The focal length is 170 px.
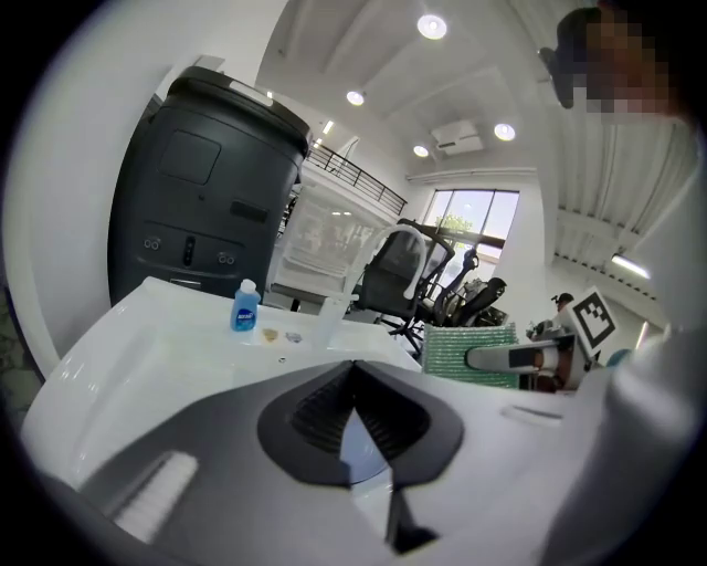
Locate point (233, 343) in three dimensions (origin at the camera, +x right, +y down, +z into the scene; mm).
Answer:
(-236, 119, 267)

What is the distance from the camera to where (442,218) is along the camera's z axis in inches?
204.37

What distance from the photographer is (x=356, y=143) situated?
4658 millimetres

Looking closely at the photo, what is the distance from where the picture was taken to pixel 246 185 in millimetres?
391

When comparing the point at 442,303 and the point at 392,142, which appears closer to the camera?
the point at 442,303

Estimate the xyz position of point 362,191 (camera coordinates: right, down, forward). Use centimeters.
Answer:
(24.1, -326.7, 558.8)

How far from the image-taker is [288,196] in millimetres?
534

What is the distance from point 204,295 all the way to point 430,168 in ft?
22.402

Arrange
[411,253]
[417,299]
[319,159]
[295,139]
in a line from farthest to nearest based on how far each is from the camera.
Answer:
[319,159] → [417,299] → [411,253] → [295,139]

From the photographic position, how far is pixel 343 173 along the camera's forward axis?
5.128m

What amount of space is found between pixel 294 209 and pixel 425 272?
0.881 metres

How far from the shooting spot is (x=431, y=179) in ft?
17.393

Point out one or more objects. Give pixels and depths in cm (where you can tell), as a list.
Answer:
- scrubber (444, 352): 18.8 cm
- plate (359, 449)

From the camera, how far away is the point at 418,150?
4515mm

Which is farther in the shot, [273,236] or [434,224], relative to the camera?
[434,224]

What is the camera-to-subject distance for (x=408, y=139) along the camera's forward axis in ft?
14.425

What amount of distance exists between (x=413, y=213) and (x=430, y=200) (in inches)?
31.14

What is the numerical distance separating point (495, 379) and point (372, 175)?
6.590 m
